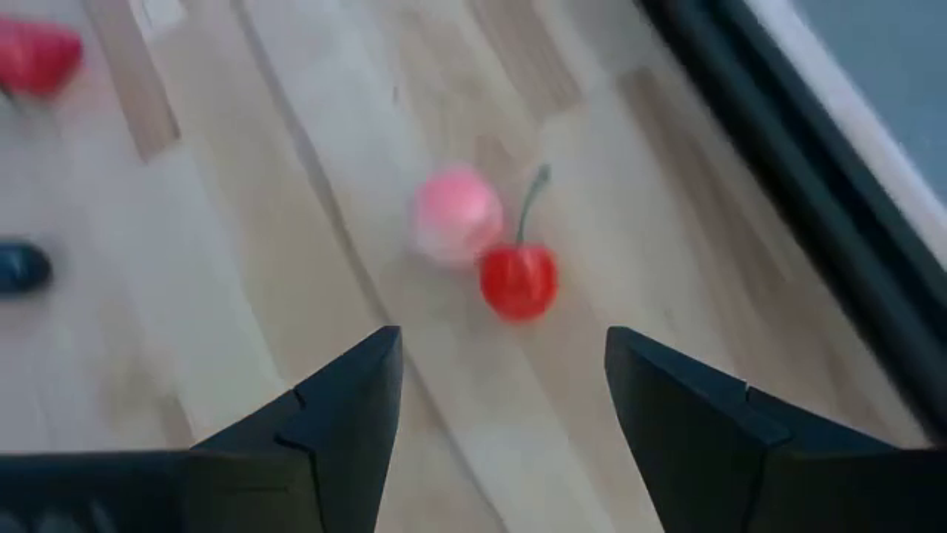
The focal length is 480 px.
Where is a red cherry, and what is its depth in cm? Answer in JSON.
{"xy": [518, 267], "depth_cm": 15.4}
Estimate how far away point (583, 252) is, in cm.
16.6
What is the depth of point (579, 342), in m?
0.163
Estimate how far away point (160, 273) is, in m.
0.199
